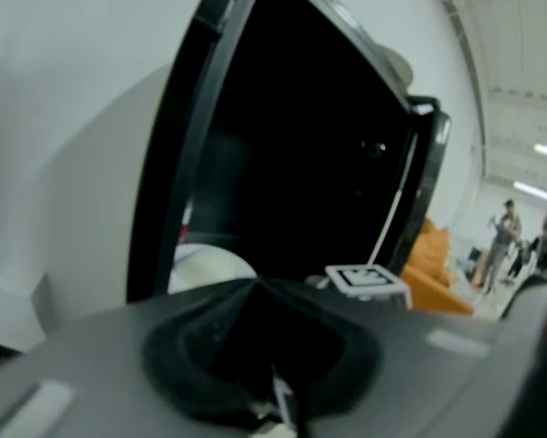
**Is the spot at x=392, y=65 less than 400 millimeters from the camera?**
Yes.

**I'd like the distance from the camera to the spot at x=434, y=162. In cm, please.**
Maybe 28 centimeters.

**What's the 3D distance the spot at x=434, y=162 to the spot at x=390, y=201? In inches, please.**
That's roughly 4 inches.

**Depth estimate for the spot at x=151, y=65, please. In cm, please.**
Approximately 30 centimeters.

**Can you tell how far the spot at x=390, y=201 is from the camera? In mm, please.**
I'd estimate 326 millimeters.

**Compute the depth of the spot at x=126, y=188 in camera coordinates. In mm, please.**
I'd say 392 millimeters.

